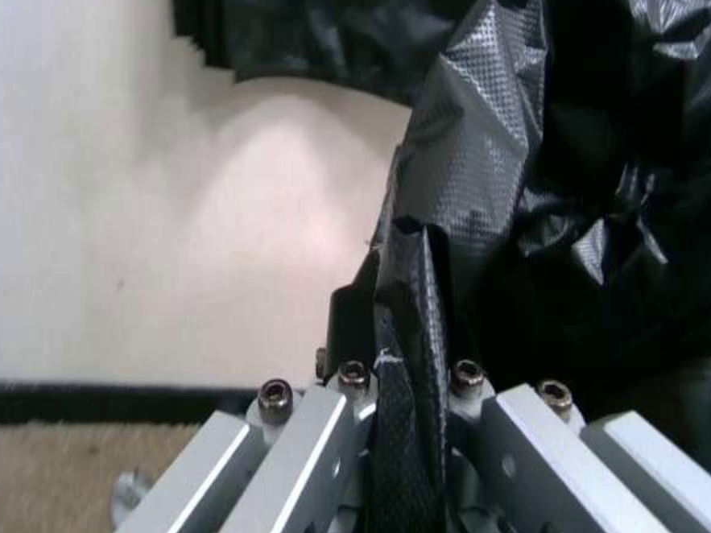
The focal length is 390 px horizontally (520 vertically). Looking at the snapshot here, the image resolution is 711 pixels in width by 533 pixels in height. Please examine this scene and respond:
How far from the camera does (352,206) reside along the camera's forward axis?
17.90 inches

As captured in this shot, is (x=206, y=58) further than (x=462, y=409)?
Yes

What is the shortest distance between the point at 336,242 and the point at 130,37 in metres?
0.25

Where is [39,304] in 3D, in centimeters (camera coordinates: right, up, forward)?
(-34.7, -3.1, 42.7)

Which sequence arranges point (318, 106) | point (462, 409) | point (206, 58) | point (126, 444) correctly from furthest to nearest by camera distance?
point (126, 444) → point (318, 106) → point (206, 58) → point (462, 409)

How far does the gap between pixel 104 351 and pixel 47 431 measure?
110 millimetres

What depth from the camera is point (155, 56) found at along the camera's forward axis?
0.35m

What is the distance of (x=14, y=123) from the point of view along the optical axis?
1.149ft

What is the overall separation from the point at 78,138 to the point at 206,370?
0.25 m

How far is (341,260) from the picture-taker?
1.582 feet

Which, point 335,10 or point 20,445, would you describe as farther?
point 20,445

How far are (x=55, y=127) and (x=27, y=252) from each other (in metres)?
0.11

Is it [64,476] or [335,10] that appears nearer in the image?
[335,10]

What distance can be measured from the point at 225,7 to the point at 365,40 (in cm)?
11.7

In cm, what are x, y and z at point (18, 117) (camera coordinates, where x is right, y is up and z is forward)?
(-30.2, 10.0, 34.9)

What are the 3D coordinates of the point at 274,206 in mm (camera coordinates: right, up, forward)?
(-88, 49, 435)

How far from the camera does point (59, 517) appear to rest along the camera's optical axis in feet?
1.38

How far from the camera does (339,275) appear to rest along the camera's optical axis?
0.49 m

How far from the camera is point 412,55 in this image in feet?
1.11

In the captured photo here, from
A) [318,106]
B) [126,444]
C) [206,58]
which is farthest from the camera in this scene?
[126,444]

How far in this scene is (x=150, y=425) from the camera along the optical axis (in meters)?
0.52

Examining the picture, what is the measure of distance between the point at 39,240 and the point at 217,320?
189 millimetres

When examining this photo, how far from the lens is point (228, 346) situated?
1.644 ft
